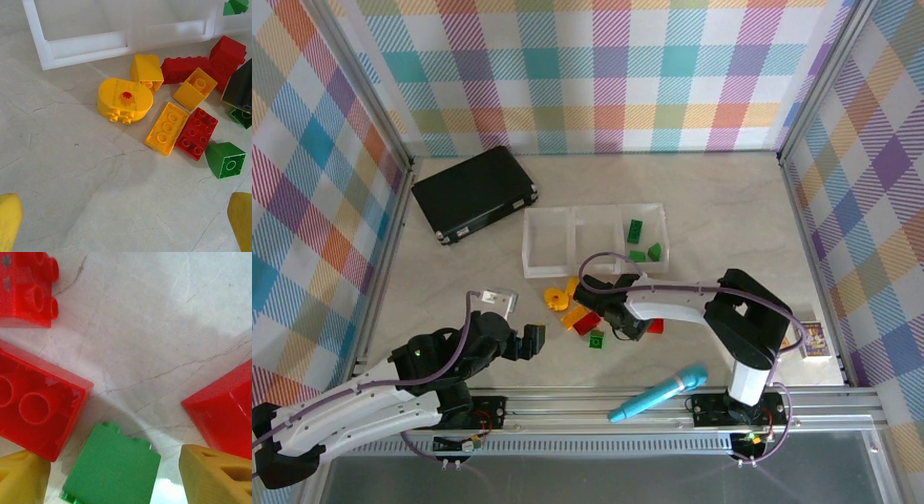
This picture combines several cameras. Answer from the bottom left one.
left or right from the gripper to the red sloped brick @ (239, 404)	Right
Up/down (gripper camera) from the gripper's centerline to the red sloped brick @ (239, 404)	Up
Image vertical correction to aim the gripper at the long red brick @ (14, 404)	Up
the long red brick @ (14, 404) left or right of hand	Left
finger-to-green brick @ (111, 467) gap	0.7 cm
